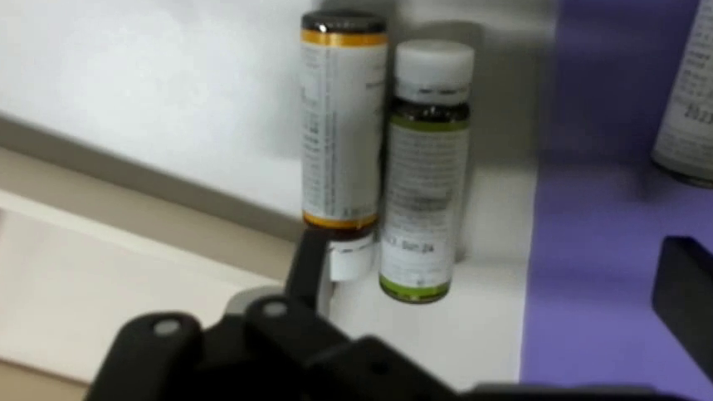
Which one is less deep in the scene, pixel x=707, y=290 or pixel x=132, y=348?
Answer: pixel x=132, y=348
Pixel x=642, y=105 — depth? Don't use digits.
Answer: eighteen centimetres
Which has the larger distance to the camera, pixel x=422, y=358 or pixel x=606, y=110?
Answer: pixel x=422, y=358
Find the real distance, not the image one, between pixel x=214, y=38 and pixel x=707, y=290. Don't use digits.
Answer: fifteen centimetres
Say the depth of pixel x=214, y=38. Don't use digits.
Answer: eighteen centimetres
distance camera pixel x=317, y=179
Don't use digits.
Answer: eighteen centimetres
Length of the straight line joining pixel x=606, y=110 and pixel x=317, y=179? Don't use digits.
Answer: nine centimetres
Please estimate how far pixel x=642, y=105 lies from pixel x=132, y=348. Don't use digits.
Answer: sixteen centimetres
